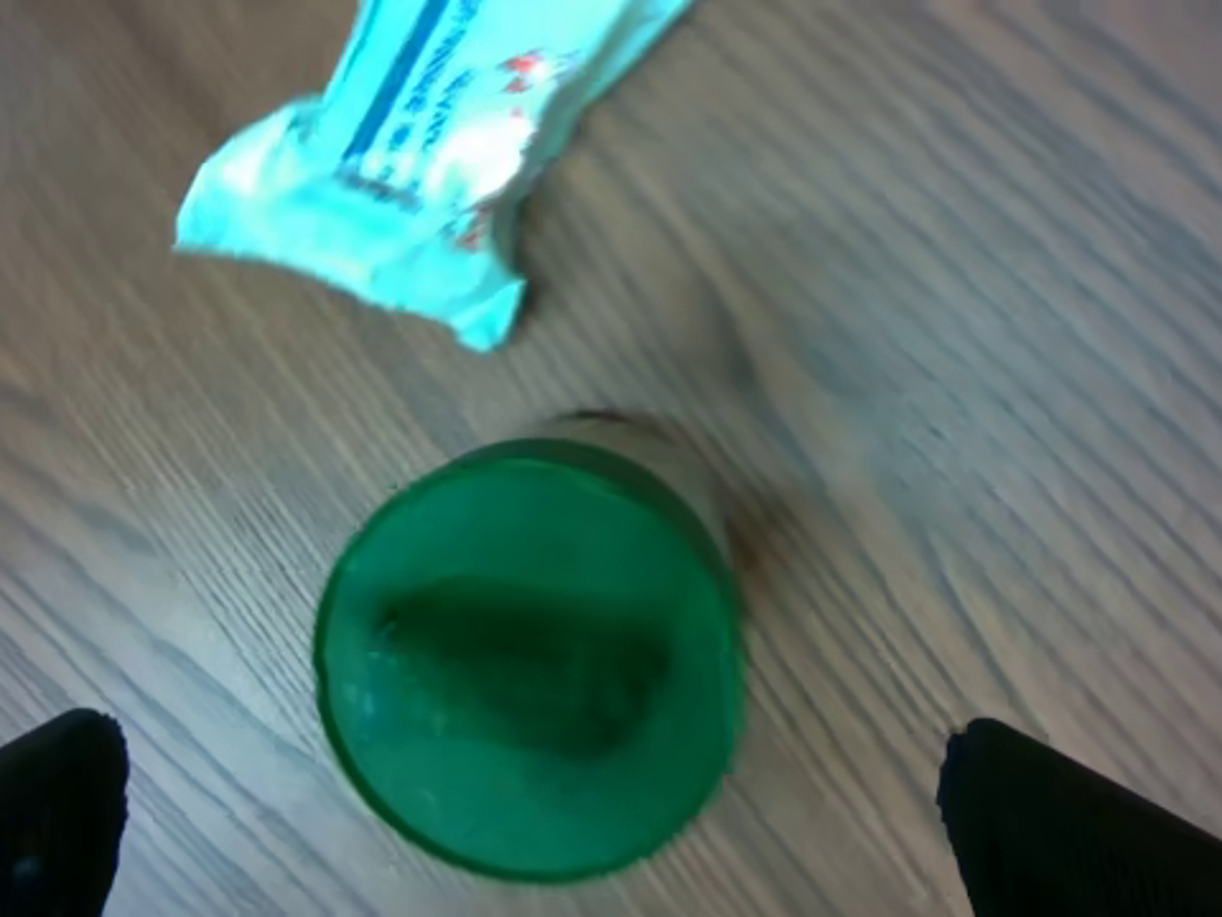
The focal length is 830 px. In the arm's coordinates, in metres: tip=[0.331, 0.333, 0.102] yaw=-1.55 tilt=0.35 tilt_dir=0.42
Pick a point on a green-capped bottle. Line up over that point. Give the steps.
Green-capped bottle: pixel (528, 661)
Spot straight below the gripper: (576, 680)
Error right in the picture: about -0.007 m
Error up in the picture: about 0.002 m
Picture right, in the arm's axes = (cos(yaw), sin(yaw)) = (cos(-1.55), sin(-1.55)) = (0.021, -1.000)
Picture up, in the arm's axes = (-sin(yaw), cos(yaw)) = (1.000, 0.021)
Move = error right * picture right + error up * picture up = -0.007 * (0.021, -1.000) + 0.002 * (1.000, 0.021) = (0.002, 0.007) m
Target = tip + move = (0.331, 0.333) + (0.002, 0.007) = (0.333, 0.340) m
Length of the move = sqrt(0.002^2 + 0.007^2) = 0.007 m
Lined up already (within 0.02 m)? 0.007 < 0.02, so yes
